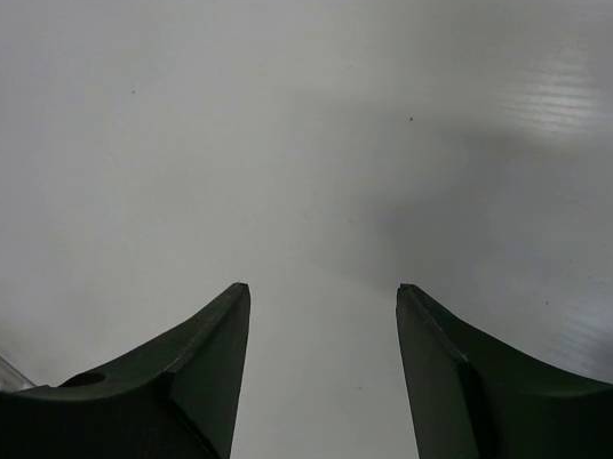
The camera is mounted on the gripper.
depth at the surface at (x=30, y=296) (inches) ... 20
the surface at (x=496, y=201) distance from the surface at (x=30, y=296) (inches) ... 20
depth at the surface at (x=533, y=61) (inches) ... 7
